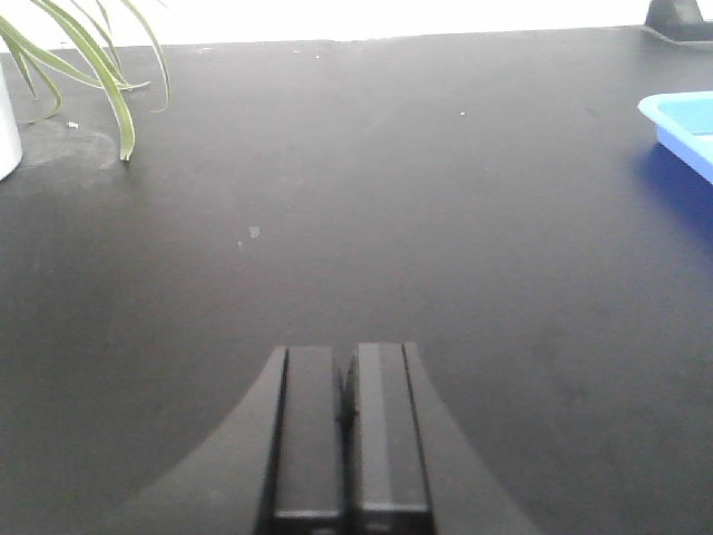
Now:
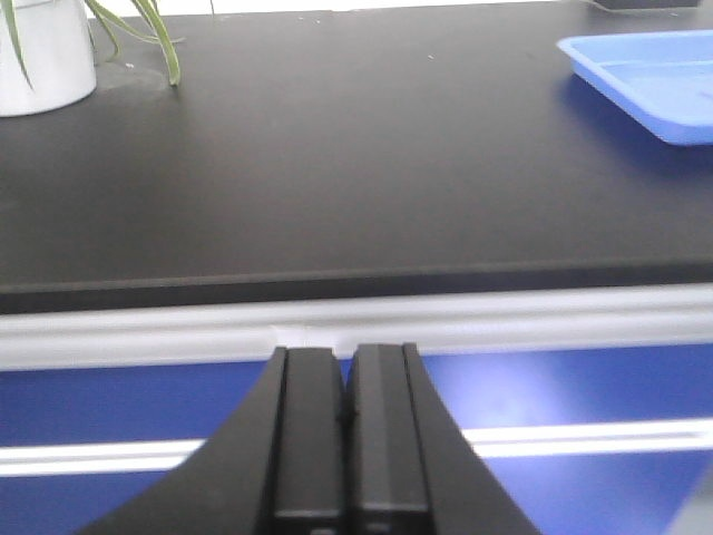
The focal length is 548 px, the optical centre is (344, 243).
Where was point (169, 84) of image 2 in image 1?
[120, 158]
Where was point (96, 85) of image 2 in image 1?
[21, 160]
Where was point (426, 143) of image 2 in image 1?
[477, 273]
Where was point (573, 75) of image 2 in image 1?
[657, 145]
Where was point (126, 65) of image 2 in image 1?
[68, 124]
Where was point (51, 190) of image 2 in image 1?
out of view
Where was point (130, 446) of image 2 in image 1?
out of view
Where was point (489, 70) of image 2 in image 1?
[542, 136]
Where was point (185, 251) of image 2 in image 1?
out of view
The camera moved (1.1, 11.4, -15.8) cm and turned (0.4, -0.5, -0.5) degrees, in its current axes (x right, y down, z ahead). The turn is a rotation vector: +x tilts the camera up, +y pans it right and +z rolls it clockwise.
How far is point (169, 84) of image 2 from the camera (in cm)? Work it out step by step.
In image 1: (120, 158)
Lens distortion: small
Without the rotation = (120, 158) rotated by (-0.4, 0.5, 0.5) degrees = (127, 160)
Parallax in y = 160 - 84 = 76 px
Pixels from centre = 160 - 243 = -83 px
Depth = (focal length * move down - pixels from centre * move ahead) / parallax = (548 * 11.4 - (-83) * (-15.8)) / 76 = (6247.2 - 1311.4) / 76 = 4935.8 / 76 = 64.9 cm
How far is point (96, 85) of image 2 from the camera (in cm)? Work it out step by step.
In image 1: (21, 160)
Lens distortion: small
Without the rotation = (21, 160) rotated by (-0.4, 0.5, 0.5) degrees = (28, 162)
Parallax in y = 162 - 85 = 77 px
Pixels from centre = 162 - 243 = -81 px
Depth = (focal length * move down - pixels from centre * move ahead) / parallax = (548 * 11.4 - (-81) * (-15.8)) / 77 = (6247.2 - 1279.8) / 77 = 4967.4 / 77 = 64.5 cm
